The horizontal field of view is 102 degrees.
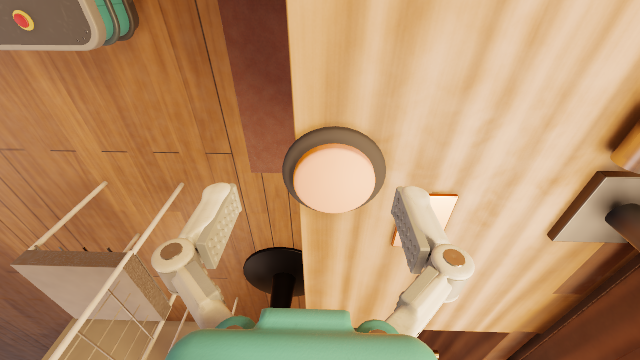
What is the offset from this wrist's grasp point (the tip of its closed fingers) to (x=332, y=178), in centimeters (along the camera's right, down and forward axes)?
(1.4, -0.9, 13.7)

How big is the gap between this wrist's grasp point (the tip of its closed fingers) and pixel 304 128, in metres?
0.143

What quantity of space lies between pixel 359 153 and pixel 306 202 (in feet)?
0.254

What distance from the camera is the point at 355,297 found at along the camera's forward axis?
437mm

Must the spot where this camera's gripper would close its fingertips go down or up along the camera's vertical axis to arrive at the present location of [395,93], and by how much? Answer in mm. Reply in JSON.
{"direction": "up", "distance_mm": 83}

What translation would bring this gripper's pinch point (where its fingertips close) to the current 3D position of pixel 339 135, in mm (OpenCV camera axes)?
(20, -49, 123)

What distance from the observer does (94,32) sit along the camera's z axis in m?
0.727

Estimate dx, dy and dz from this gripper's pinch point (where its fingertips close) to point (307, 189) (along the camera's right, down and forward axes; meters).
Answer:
(-0.011, 0.002, 0.146)

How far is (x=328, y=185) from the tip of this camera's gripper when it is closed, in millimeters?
142

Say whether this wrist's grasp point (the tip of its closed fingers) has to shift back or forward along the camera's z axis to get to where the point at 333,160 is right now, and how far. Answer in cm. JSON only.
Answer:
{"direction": "forward", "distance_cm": 12.4}

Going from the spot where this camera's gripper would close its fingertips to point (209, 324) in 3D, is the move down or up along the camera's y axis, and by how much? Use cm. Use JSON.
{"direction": "down", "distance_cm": 3.2}

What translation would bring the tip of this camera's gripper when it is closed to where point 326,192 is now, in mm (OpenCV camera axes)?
(9, 5, 148)

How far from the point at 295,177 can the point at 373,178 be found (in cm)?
7.7

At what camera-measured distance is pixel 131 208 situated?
153.0 cm

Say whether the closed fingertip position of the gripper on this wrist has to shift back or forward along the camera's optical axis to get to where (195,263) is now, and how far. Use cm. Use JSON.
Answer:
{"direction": "back", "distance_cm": 3.7}

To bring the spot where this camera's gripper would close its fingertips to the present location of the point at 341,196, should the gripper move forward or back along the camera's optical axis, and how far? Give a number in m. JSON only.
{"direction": "forward", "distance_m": 0.150}

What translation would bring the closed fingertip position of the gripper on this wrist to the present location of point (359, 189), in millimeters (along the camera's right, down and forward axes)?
(42, 2, 144)

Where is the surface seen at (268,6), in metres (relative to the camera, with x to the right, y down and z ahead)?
(-0.177, -0.595, 0.896)

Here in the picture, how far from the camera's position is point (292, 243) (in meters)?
1.682

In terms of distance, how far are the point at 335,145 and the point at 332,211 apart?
0.077 m
